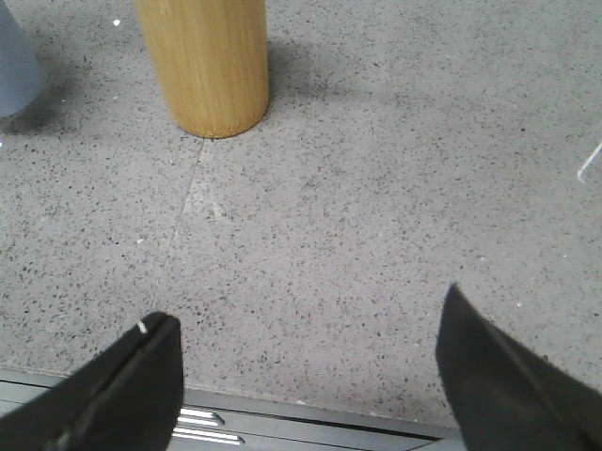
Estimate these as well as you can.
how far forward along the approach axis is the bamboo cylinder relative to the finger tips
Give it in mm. 197
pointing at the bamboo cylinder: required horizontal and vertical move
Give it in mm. left: 58, then up: 67
